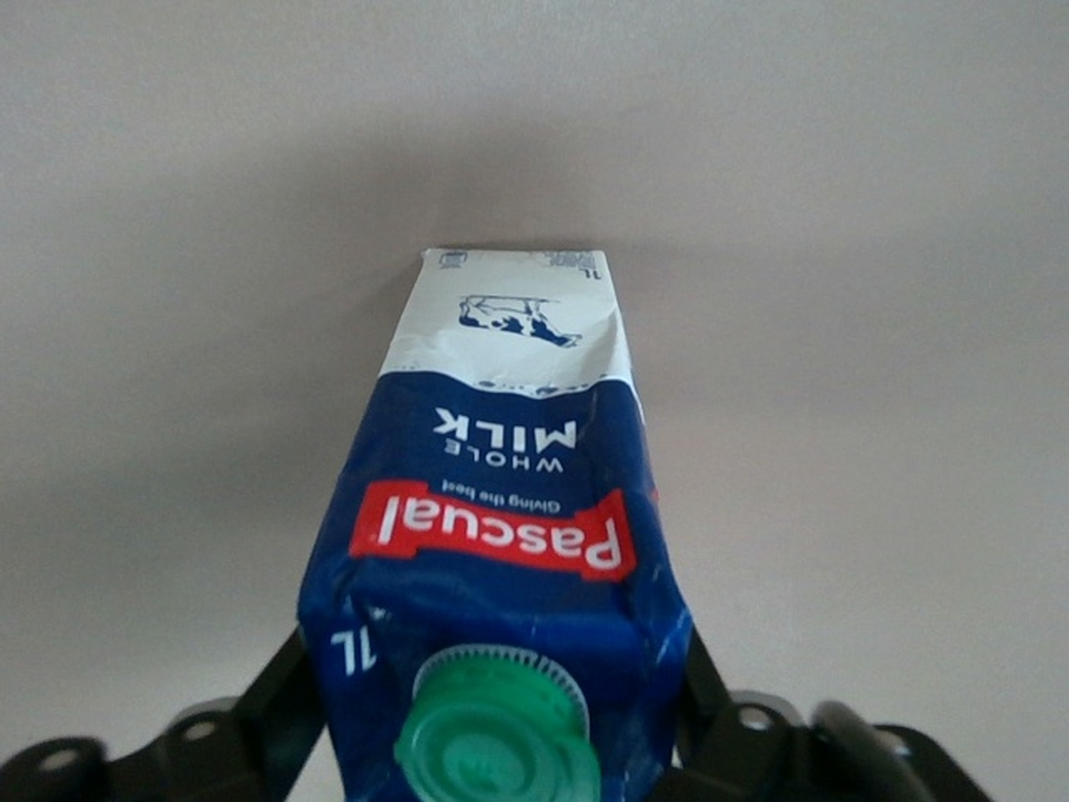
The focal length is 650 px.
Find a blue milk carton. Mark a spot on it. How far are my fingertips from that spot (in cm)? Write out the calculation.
Where the fingertips would meet: pixel (495, 639), depth ≈ 16.4 cm
Blue milk carton: pixel (495, 619), depth ≈ 11.1 cm
Forward = object depth - fingertip depth = 11.1 - 16.4 = -5.3 cm
Right of the fingertips ≈ 0.3 cm
Down from the fingertips ≈ -2.3 cm
Straight-line distance = √(forward² + right² + down²) = √((-5.3)² + 0.3² + (-2.3)²) = 5.8 cm
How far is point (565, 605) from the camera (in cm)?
11.4
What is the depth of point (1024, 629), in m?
0.398
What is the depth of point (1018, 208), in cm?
27.3
